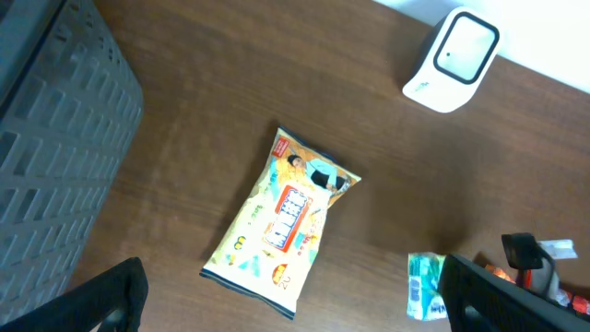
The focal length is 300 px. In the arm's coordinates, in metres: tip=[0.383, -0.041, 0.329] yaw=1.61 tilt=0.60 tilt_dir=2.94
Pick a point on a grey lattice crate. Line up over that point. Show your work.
Grey lattice crate: at (72, 104)
Where the gripper would land: (256, 220)
Offset right in the image ≈ -0.150 m
Offset up in the image ≈ 0.097 m
Image right, in the arm's axes = (cos(yaw), sin(yaw)) = (cos(1.61), sin(1.61)) = (-0.039, 0.999)
Image up, in the arm's axes = (-sin(yaw), cos(yaw)) = (-0.999, -0.039)
Move = offset right × image right + offset up × image up = -0.150 × (-0.039, 0.999) + 0.097 × (-0.999, -0.039) = (-0.091, -0.154) m
Target = tip + move = (0.383, -0.041) + (-0.091, -0.154) = (0.292, -0.195) m
Distance to move = √((-0.091)² + (-0.154)²) = 0.179 m
Lined up to begin with (within 0.02 m)? 0.179 ≥ 0.02, so no
